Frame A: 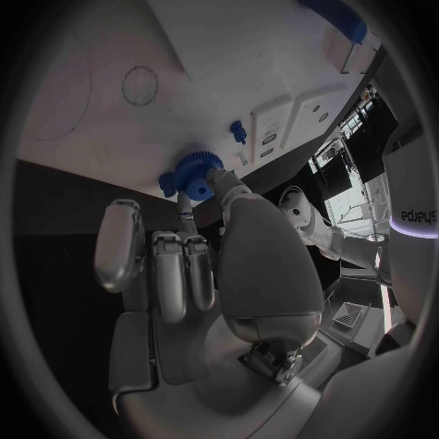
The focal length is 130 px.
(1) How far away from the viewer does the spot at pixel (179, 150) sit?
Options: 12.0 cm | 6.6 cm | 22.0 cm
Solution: 12.0 cm
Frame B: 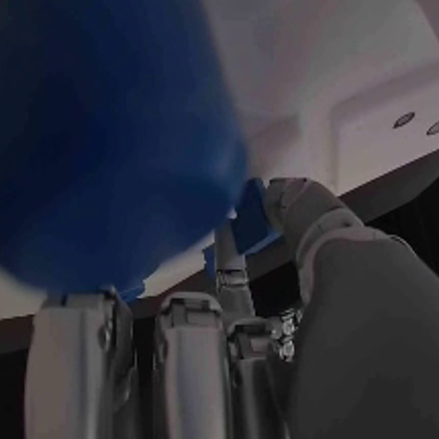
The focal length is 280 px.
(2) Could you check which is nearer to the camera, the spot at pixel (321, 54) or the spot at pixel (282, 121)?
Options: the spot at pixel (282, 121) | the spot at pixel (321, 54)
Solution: the spot at pixel (321, 54)
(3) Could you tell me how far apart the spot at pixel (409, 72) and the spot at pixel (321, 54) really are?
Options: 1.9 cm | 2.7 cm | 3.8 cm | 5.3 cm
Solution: 5.3 cm
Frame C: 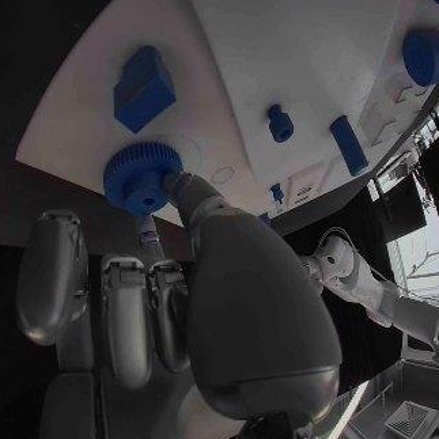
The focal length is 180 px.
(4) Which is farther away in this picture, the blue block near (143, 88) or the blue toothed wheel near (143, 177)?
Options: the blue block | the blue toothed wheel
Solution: the blue toothed wheel
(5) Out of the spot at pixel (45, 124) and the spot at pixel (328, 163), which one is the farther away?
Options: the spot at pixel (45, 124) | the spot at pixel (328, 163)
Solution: the spot at pixel (328, 163)
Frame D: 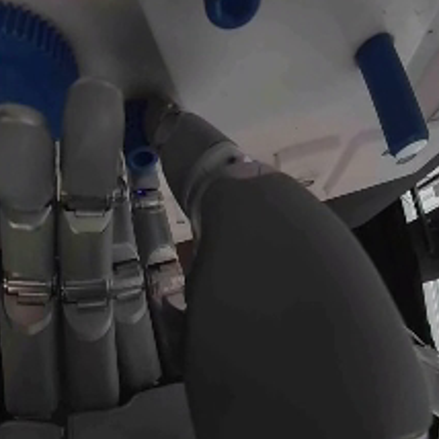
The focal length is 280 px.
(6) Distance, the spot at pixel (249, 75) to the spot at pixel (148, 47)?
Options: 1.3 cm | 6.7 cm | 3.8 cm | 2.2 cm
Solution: 3.8 cm
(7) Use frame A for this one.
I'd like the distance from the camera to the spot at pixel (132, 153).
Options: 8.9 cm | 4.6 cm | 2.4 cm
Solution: 8.9 cm
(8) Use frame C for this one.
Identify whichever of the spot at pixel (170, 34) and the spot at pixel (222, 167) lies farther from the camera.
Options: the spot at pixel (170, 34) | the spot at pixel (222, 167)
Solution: the spot at pixel (222, 167)
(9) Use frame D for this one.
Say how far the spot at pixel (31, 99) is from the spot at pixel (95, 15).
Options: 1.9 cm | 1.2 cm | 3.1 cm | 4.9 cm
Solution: 3.1 cm
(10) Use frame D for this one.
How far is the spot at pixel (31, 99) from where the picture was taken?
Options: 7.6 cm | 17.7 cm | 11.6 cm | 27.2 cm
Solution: 7.6 cm
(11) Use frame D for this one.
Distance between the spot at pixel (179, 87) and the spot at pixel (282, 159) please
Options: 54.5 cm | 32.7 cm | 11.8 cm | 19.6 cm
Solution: 11.8 cm
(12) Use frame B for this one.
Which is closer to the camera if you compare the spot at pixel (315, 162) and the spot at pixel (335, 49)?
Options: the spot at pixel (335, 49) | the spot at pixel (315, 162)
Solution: the spot at pixel (335, 49)
